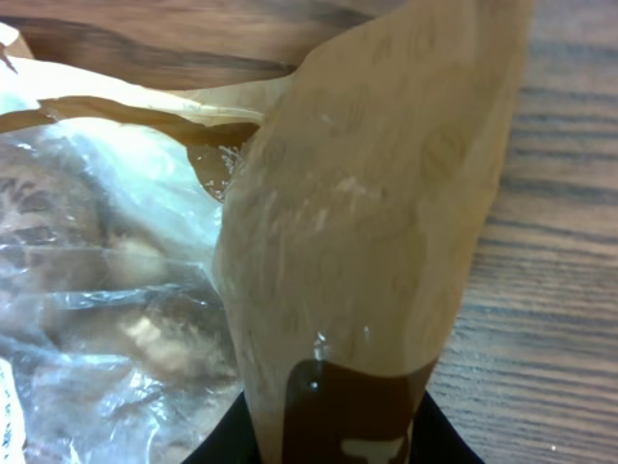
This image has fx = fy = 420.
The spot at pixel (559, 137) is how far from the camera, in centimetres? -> 9.1 centimetres
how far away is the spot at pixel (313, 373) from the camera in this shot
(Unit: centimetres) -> 6.5 centimetres
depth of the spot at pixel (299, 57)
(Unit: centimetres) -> 10.1 centimetres
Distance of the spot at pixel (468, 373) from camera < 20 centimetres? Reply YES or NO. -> YES
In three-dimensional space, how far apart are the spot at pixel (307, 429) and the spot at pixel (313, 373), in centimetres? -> 0.9 centimetres
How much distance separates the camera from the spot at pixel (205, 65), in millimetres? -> 108 millimetres
